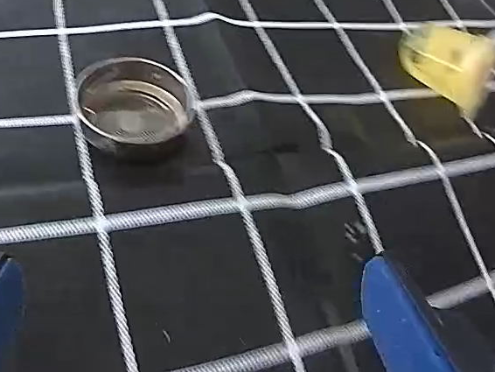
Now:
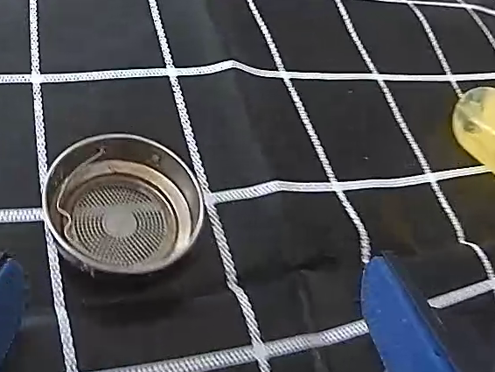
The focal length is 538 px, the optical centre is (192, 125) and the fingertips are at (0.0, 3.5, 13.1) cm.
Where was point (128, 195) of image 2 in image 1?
[136, 104]
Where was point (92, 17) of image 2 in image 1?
out of view
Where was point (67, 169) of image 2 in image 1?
[90, 83]
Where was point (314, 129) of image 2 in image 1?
[282, 61]
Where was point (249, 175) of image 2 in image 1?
[229, 88]
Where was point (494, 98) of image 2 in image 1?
[437, 33]
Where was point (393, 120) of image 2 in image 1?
[350, 56]
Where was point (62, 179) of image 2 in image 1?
[87, 90]
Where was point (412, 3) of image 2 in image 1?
out of view
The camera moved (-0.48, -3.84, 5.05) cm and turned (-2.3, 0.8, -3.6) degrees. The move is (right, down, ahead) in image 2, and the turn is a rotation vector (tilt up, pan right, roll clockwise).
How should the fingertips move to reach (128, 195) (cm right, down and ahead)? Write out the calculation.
In image 1: (136, 104)
Lens distortion: small
Corrected for the turn = (136, 104) rotated by (2.3, -0.8, 3.6) degrees = (130, 79)
Disparity in y = 79 - 195 = -116 px
Pixels from centre = 79 - 125 = -46 px
Depth = (focal length * move down - pixels from centre * move ahead) / disparity = (538 * (-3.84) - (-46) * 5.05) / (-116) = (-2065.92 - (-232.3)) / (-116) = -1833.62 / (-116) = 15.8 cm
Right of the camera = (x - centre x) * depth / focal length = (128 - 192) * 15.8 / 538 = -1.9 cm
Down from the camera = (y - centre y) * depth / focal length = (195 - 125) * 15.8 / 538 = 2.1 cm
From the fingertips = (right, down, depth) - fingertips = (-1.9, 2.1, 15.8) - (0.0, 3.5, 13.1) = (-1.9, -1.4, 2.7) cm
If I closed now, would that point be between the fingertips? no
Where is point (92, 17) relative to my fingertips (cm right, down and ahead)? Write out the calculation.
In image 1: out of view, so can't triangulate
Depth: about 20.0 cm
Right of the camera: about -3.8 cm
Down from the camera: about -4.2 cm
From the fingertips = (right, down, depth) - fingertips = (-3.8, -4.2, 20.0) - (0.0, 3.5, 13.1) = (-3.8, -7.7, 6.9) cm
If I closed now, would that point be between the fingertips? no
